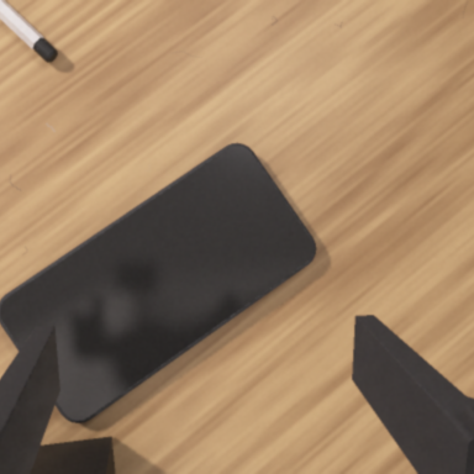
Operator: Q: lateral offset of the point at [154, 232] from the end effector's fingertips.
Robot: left by 0.016 metres
Operator: Q: lateral offset of the phone from the end effector's fingertips.
Robot: left by 0.013 metres
Operator: Q: lateral offset of the point at [453, 64] from the end effector's fingertips.
Robot: right by 0.140 metres
Operator: Q: lateral offset of the point at [257, 365] from the end effector's fingertips.
Robot: right by 0.034 metres
Operator: how far till the fingertips are even with the point at [154, 232]
Robot: ~0.112 metres
Operator: how far ahead of the gripper tips is the phone along its axis
Robot: ~0.105 metres
